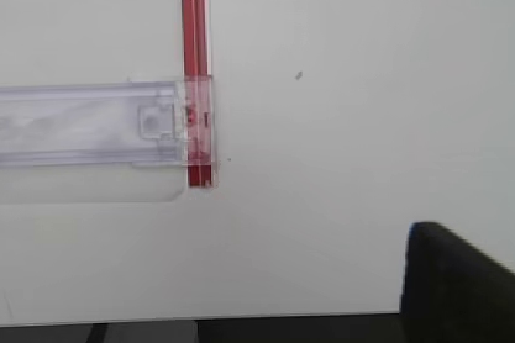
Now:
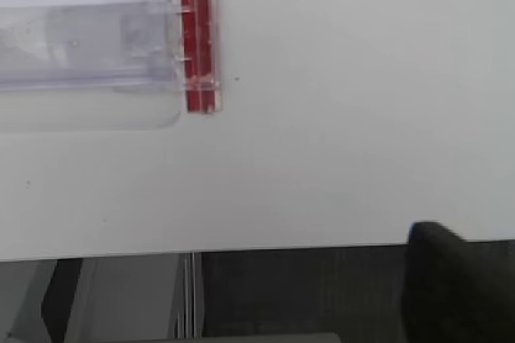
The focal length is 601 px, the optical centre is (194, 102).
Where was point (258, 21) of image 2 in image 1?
[246, 112]
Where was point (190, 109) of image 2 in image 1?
[192, 183]
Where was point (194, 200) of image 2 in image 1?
[194, 266]
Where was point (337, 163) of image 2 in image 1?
[316, 233]
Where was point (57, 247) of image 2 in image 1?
[73, 311]
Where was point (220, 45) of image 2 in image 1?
[216, 130]
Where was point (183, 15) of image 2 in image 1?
[187, 106]
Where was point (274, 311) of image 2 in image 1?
out of view
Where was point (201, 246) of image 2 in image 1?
[199, 313]
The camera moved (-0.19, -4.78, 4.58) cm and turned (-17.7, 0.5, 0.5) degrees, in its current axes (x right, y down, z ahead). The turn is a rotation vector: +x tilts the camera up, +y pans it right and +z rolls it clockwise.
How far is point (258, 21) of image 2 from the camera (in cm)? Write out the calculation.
Same point in image 1: (246, 112)
Lens distortion: small
With the camera's turn undone = (246, 112) rotated by (17.7, -0.5, -0.5) degrees = (242, -79)
Shift in y = -79 - 21 = -100 px
Pixels from centre = -79 - 102 = -181 px
Depth = (focal length · move down - pixels from centre · move ahead) / shift = (601 · (-4.78) - (-181) · 4.58) / (-100) = (-2872.78 - (-828.98)) / (-100) = -2043.8 / (-100) = 20.4 cm
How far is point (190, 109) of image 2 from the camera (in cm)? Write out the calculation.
Same point in image 1: (192, 183)
Lens distortion: small
With the camera's turn undone = (192, 183) rotated by (17.7, -0.5, -0.5) degrees = (187, -4)
Shift in y = -4 - 109 = -113 px
Pixels from centre = -4 - 102 = -106 px
Depth = (focal length · move down - pixels from centre · move ahead) / shift = (601 · (-4.78) - (-106) · 4.58) / (-113) = (-2872.78 - (-485.48)) / (-113) = -2387.3 / (-113) = 21.1 cm
